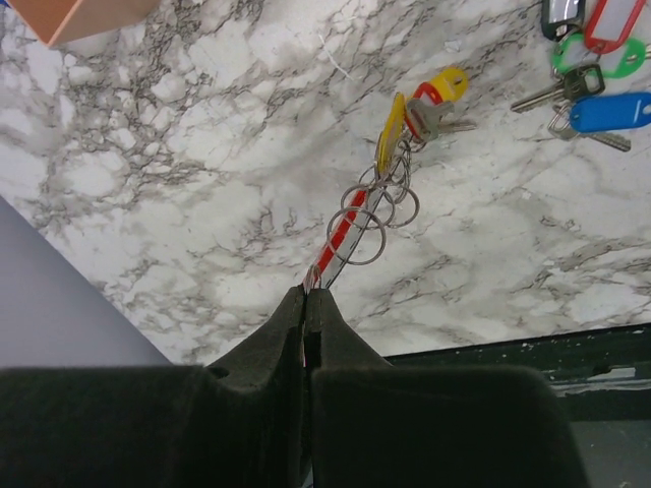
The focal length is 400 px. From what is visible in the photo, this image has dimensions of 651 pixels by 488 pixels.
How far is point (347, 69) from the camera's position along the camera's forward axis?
29.3cm

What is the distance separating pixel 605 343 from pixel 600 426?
4.93 inches

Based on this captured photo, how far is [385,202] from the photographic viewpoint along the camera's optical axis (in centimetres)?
35.0

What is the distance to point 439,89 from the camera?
0.866ft

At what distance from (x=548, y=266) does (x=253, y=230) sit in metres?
0.28

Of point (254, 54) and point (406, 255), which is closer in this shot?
point (254, 54)

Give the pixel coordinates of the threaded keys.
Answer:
(392,137)

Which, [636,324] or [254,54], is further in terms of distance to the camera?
[636,324]

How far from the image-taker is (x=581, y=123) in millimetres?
257

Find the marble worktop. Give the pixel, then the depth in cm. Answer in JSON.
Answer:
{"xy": [153, 183], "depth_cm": 43.6}

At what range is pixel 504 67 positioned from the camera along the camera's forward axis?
25.7 centimetres

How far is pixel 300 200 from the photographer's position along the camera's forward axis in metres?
0.38

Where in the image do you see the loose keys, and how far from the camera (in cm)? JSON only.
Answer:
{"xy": [609, 111], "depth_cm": 24.8}

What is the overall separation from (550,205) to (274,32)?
0.802 feet

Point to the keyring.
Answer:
(332,247)

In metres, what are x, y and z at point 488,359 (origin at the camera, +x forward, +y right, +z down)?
(0.421, 0.171, 0.120)

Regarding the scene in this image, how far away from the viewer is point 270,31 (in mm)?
294

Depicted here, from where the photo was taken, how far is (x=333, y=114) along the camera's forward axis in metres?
0.32

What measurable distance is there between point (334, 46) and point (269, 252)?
0.738ft

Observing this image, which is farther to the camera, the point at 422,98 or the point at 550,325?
the point at 550,325

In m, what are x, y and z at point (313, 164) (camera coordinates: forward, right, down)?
(0.351, -0.012, -0.072)
